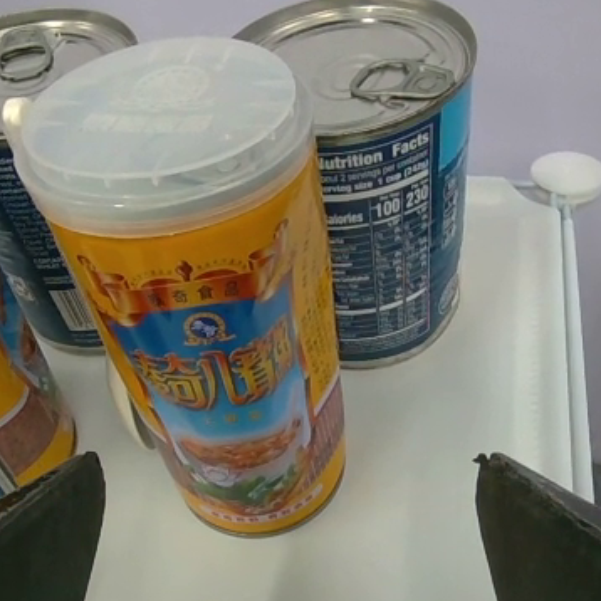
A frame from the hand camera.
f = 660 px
1. When the round knob located at (569, 175) is moved over to the yellow can located at (187, 279), does it end up farther from the camera or closer to it?
closer
2. The yellow can located at (187, 279) is the target. Which way does the round knob located at (569, 175) have to move in the image to reach it, right or left?
left
